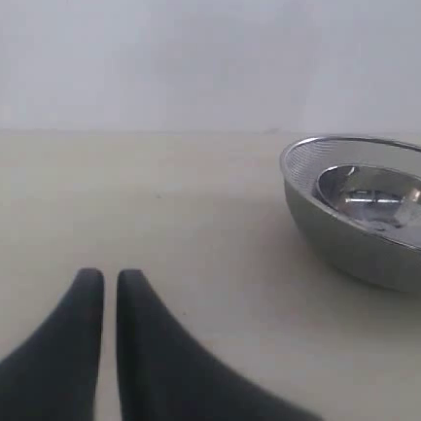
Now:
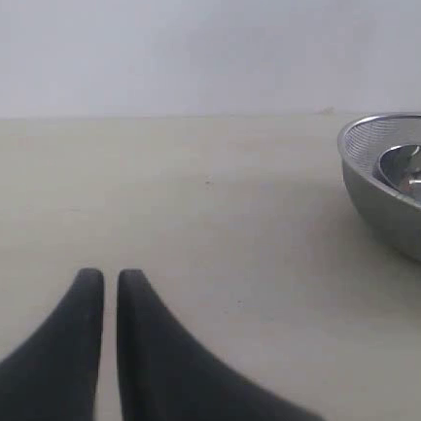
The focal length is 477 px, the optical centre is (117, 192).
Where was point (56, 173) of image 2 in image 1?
[7, 184]
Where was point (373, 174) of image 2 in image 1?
[312, 193]
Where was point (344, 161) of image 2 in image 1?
[286, 180]
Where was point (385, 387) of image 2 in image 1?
[321, 397]
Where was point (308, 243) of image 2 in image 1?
[252, 257]
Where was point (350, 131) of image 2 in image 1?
[292, 151]
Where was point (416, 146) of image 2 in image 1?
[351, 167]
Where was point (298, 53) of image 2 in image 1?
[246, 75]
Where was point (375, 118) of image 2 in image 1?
[315, 139]
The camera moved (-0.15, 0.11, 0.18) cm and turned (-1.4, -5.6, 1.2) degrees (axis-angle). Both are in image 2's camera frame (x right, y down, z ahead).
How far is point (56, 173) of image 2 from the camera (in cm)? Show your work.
Same point in image 1: (7, 184)
Lens distortion: small
Corrected for the turn = (7, 184) rotated by (1.4, 5.6, -1.2) degrees = (55, 174)
Parallax in x = 55 - 56 = -1 px, too small to triangulate
Depth ~ 55.0 cm
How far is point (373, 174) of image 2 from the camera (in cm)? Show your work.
Same point in image 1: (312, 193)
Lens distortion: small
Corrected for the turn = (312, 193) rotated by (1.4, 5.6, -1.2) degrees = (369, 176)
Parallax in x = 369 - 373 = -4 px, too small to triangulate
Depth ~ 43.9 cm
